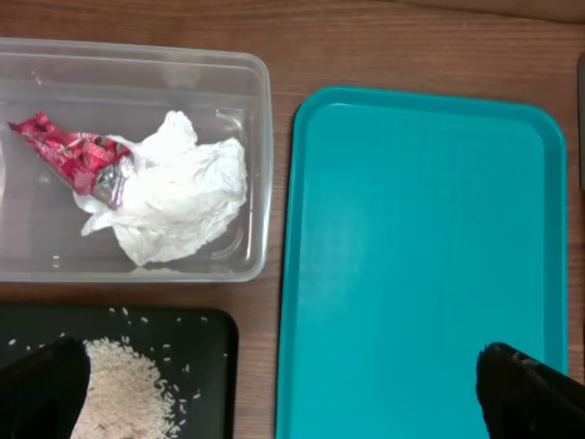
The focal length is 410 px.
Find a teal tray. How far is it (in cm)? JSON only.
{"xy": [424, 265], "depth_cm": 43.3}
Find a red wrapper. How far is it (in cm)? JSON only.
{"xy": [80, 154], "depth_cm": 36.2}
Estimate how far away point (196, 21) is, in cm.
43.8
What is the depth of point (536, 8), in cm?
46.1
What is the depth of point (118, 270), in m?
0.398
